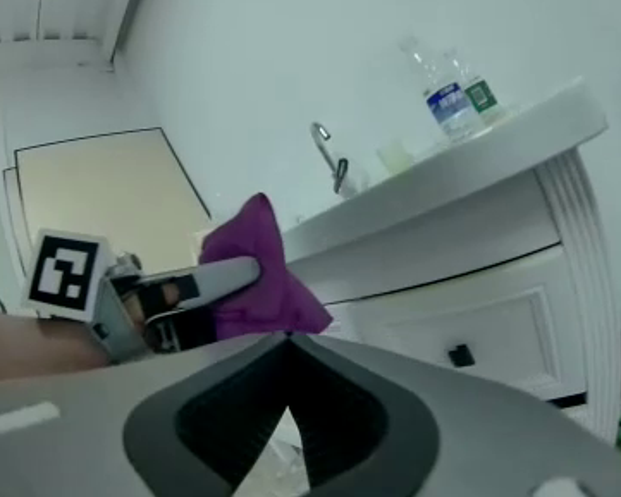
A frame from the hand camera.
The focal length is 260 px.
Measured from the camera, is the spot at pixel column 498, row 334 farther than the spot at pixel column 291, row 193?

no

What distance is the spot at pixel column 100, row 329 from the camera at, in meters? Answer in a sentence.

The estimated depth of the spot at pixel column 100, row 329 from the camera is 0.158 metres.

I wonder if the spot at pixel column 312, row 21 is further away from the camera than the spot at pixel column 262, row 236.

yes

So how far away from us is the spot at pixel column 448, row 363 in this picture, in meters? Answer in a sentence.

The spot at pixel column 448, row 363 sits 0.336 metres from the camera.

What depth would a depth sensor at the camera report for the spot at pixel column 343, row 258, in meters? Answer in a sentence.

From the viewpoint of this photo, the spot at pixel column 343, row 258 is 0.385 metres away.

